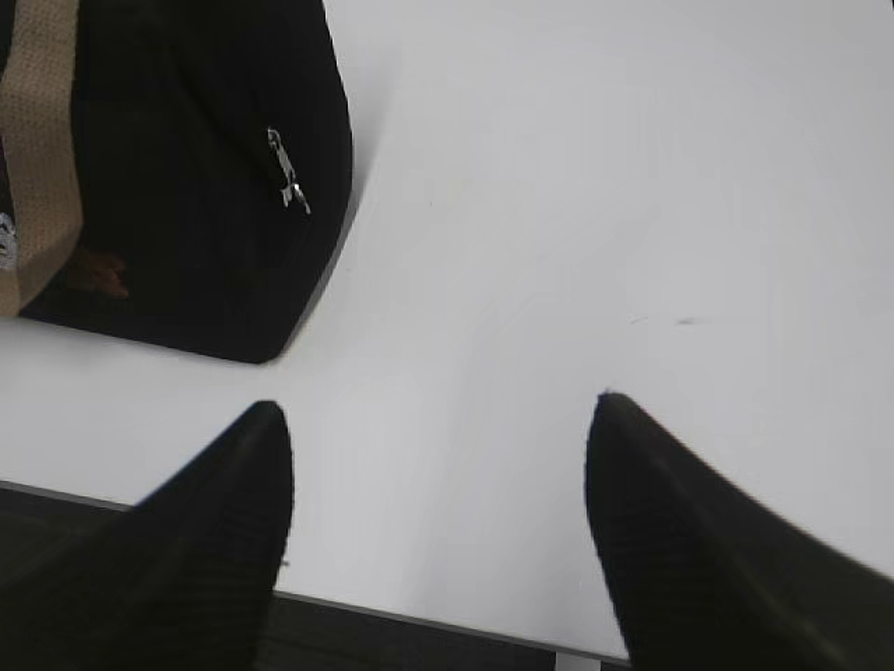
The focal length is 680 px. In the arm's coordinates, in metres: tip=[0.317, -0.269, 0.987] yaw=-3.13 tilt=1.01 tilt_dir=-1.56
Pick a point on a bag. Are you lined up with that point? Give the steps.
Bag: at (180, 169)
Where the gripper would land if lowered vertically: (435, 641)
Error right in the picture ≈ -0.104 m
Error up in the picture ≈ 0.159 m
Picture right, in the arm's axes = (cos(yaw), sin(yaw)) = (cos(-3.13), sin(-3.13)) = (-1.000, -0.012)
Picture up, in the arm's axes = (-sin(yaw), cos(yaw)) = (0.012, -1.000)
Move = error right · picture right + error up · picture up = -0.104 · (-1.000, -0.012) + 0.159 · (0.012, -1.000) = (0.106, -0.158) m
New position = tip + move = (0.317, -0.269) + (0.106, -0.158) = (0.423, -0.427) m
Distance to move = √(0.106² + (-0.158)²) = 0.190 m
Lined up (within 0.02 m)? 0.190 ≥ 0.02, so no
